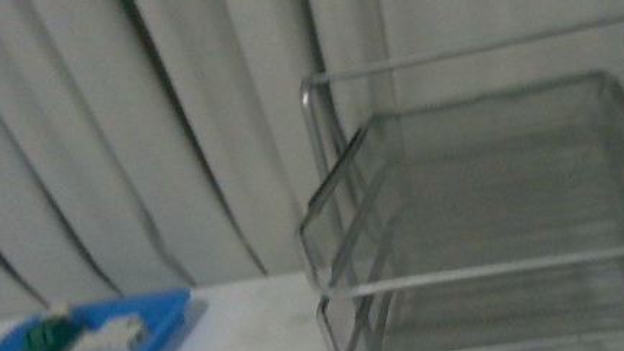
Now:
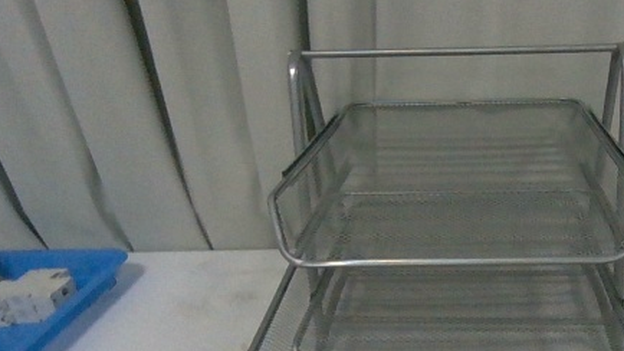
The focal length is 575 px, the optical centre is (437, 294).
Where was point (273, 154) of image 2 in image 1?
[307, 177]
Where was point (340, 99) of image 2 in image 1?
[362, 110]
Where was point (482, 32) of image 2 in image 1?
[492, 20]
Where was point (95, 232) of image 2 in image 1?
[160, 274]
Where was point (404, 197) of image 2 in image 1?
[440, 199]
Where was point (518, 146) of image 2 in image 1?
[547, 128]
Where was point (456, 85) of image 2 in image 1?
[474, 78]
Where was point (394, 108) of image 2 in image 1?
[416, 112]
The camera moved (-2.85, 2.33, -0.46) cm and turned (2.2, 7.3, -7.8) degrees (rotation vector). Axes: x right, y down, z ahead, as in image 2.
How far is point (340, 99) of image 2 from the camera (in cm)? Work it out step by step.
In image 1: (362, 110)
Lens distortion: small
Without the rotation = (362, 110) rotated by (-2.2, -7.3, 7.8) degrees = (312, 117)
Disparity in x = 312 - 340 = -28 px
Pixels from centre = 312 - 437 = -125 px
Depth = (focal length × move right - pixels from centre × move ahead) / disparity = (575 × (-2.85) - (-125) × (-0.46)) / (-28) = (-1638.75 - 57.5) / (-28) = -1696.25 / (-28) = 60.6 cm
